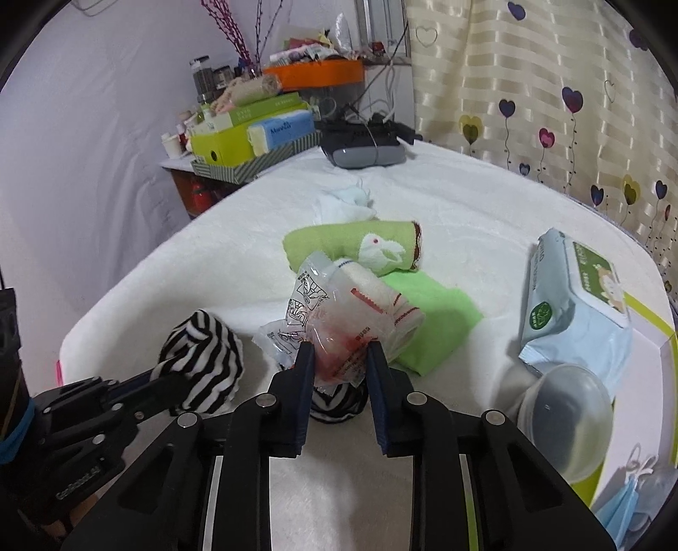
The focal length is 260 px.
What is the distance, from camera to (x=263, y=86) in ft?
1.60

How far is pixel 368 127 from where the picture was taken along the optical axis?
1.250 ft

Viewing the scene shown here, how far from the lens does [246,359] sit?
190mm

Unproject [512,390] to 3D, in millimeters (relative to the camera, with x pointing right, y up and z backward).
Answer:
(128, -77, -148)

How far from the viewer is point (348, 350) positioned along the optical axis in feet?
0.38

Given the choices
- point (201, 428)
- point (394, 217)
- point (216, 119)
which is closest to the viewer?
point (201, 428)

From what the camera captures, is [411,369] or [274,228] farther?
[274,228]

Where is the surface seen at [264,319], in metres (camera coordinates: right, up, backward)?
(-0.052, -0.025, -0.180)

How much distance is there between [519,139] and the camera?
428mm

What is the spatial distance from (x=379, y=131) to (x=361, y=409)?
416mm

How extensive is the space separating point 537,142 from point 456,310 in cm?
55.7

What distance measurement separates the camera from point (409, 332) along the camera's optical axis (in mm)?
148

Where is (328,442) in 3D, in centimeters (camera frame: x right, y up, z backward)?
(-0.6, -10.1, -14.4)

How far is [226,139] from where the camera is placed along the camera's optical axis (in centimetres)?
44.1

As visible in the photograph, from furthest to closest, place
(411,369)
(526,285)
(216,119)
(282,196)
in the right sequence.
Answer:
(216,119) → (282,196) → (526,285) → (411,369)

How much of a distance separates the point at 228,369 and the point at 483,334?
18.7 centimetres

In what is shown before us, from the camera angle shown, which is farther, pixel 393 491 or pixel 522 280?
pixel 522 280

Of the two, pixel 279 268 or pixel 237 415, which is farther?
pixel 279 268

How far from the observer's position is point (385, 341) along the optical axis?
12.4cm

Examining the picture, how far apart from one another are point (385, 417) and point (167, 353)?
0.14 m

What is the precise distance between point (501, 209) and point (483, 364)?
241mm

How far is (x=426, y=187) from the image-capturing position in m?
0.34

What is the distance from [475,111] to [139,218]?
1.22 metres
